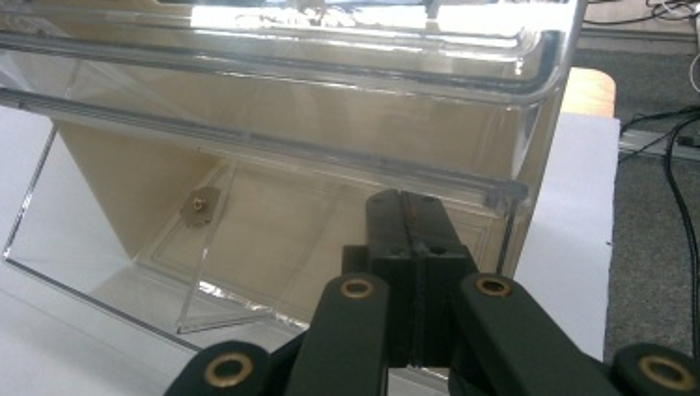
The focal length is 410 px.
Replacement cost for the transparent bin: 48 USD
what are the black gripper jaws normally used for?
grasping and holding objects
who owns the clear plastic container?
Can't tell who owns it from the photo.
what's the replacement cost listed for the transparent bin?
The replacement cost is listed as 48 USD.
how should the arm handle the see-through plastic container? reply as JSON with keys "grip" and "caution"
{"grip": "light, steady hold on an edge", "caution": "avoid scratching or cracking the plastic"}
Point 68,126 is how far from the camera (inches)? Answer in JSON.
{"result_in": 9.9}
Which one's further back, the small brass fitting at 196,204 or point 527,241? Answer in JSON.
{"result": "small brass fitting at 196,204"}
